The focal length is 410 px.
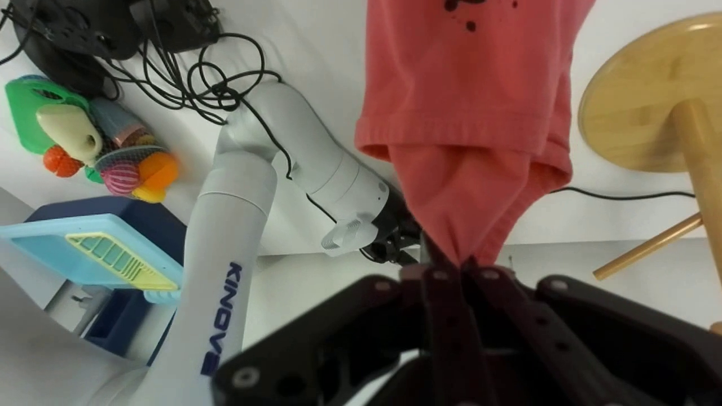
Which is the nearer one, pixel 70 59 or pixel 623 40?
pixel 623 40

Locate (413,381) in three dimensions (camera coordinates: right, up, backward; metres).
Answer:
(0.011, -0.037, -0.087)

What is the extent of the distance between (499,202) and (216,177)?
0.334 metres

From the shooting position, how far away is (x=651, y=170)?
1.393 ft

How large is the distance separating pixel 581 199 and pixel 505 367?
0.476 metres

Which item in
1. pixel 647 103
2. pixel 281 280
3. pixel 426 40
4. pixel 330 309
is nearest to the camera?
pixel 330 309

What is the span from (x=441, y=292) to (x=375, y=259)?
1.743 ft

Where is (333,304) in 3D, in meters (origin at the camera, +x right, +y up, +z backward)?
(-0.008, -0.027, -0.112)

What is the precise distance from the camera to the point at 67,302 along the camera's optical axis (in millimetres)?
1011

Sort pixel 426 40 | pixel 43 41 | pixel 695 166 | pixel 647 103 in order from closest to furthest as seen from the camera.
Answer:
1. pixel 426 40
2. pixel 695 166
3. pixel 647 103
4. pixel 43 41

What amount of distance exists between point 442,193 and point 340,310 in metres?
0.059

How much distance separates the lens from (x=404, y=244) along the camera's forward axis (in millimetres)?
597

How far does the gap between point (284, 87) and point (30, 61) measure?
360 mm

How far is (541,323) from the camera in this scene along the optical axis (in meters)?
0.096

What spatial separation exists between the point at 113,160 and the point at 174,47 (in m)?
0.253

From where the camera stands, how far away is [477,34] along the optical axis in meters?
0.139

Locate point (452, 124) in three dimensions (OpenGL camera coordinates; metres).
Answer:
(0.030, 0.027, -0.140)

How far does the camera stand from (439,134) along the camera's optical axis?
0.460 feet

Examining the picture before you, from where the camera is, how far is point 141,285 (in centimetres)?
80.6

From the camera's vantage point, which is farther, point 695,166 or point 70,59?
point 70,59

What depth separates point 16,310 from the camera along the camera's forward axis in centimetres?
27.6

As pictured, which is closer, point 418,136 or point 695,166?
point 418,136

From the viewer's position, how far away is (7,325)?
0.267 metres
